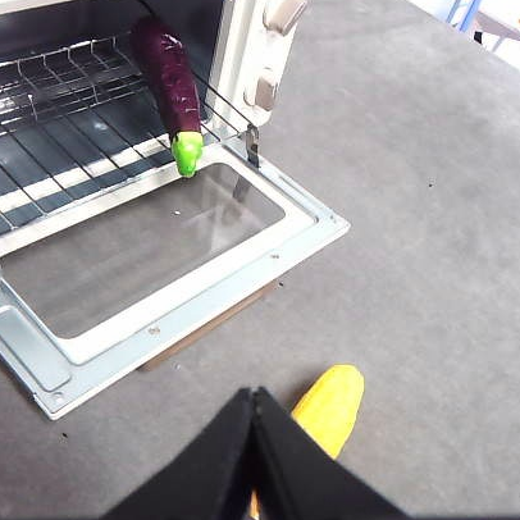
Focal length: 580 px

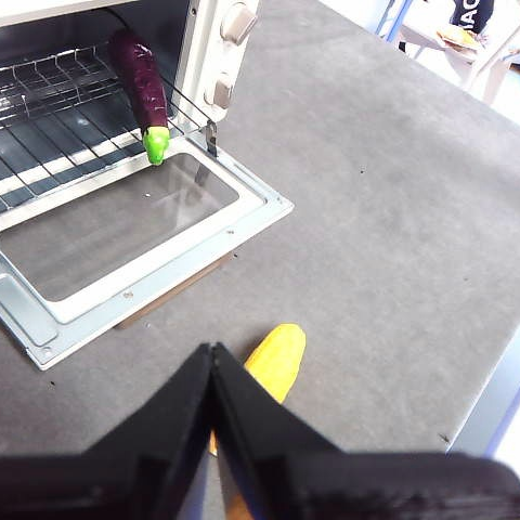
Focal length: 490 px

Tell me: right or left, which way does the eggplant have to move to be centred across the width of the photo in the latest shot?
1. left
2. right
2
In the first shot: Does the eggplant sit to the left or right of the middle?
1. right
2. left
2
